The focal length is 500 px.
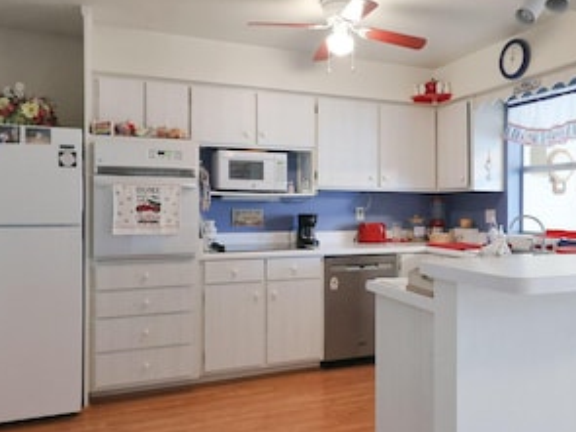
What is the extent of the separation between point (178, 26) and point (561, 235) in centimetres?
309

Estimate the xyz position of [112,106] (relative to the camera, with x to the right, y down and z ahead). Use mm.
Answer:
(-1193, -771, 3684)

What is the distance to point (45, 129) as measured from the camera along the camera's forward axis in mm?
3210

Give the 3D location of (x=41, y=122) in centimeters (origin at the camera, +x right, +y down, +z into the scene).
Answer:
(-153, -60, 341)

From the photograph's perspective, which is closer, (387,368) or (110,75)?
(387,368)

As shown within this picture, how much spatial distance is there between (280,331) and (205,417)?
0.88 m

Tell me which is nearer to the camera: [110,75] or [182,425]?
[182,425]

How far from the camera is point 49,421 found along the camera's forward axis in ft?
10.7

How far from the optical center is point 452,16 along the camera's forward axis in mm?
3178

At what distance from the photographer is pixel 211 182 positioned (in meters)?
4.06

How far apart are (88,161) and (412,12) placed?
2311 mm

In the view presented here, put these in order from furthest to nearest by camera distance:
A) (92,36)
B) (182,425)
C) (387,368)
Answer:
(92,36), (182,425), (387,368)

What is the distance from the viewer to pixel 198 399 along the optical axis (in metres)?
3.49

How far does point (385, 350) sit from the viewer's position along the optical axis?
208 cm

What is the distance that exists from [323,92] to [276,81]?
16.0 inches

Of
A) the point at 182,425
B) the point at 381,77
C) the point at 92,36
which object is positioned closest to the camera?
the point at 182,425

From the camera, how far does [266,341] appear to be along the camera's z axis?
150 inches

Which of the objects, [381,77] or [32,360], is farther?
[381,77]

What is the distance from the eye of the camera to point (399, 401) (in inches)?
78.1

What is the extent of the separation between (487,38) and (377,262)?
1.94 m

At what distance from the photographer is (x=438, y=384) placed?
4.96ft

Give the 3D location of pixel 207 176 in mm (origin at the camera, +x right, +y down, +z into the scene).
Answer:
(-584, -307, 3978)

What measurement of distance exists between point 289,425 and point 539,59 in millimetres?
2870
